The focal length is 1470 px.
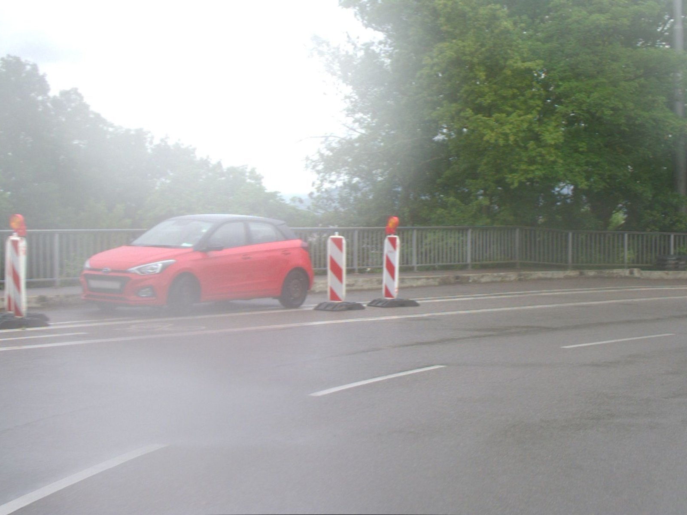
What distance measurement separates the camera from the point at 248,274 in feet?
73.2

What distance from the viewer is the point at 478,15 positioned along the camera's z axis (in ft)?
115

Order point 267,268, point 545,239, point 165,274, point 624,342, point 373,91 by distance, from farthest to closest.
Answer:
point 373,91
point 545,239
point 267,268
point 165,274
point 624,342

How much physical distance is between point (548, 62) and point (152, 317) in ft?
53.9

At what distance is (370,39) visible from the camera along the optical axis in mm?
49453

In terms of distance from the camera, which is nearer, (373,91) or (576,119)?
(576,119)

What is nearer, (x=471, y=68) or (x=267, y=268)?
(x=267, y=268)

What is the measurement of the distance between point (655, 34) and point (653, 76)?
4205 millimetres

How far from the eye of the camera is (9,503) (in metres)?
7.83

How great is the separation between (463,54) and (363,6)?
1112 centimetres

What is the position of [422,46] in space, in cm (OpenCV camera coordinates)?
(212, -562, 3939)

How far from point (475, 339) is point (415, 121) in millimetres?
22153

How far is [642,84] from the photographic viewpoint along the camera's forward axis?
34.7m

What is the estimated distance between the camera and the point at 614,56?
35.7 metres

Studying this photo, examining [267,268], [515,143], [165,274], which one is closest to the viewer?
[165,274]

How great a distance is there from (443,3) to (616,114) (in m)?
6.83

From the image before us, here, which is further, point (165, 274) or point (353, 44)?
point (353, 44)

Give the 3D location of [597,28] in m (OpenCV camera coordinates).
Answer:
(6.07, -5.44, 35.23)

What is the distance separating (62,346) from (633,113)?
20944 mm

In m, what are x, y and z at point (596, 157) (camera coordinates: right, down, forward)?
(5.99, -2.35, 34.91)

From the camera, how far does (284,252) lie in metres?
23.1

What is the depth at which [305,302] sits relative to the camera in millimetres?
23324

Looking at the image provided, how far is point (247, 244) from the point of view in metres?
23.2
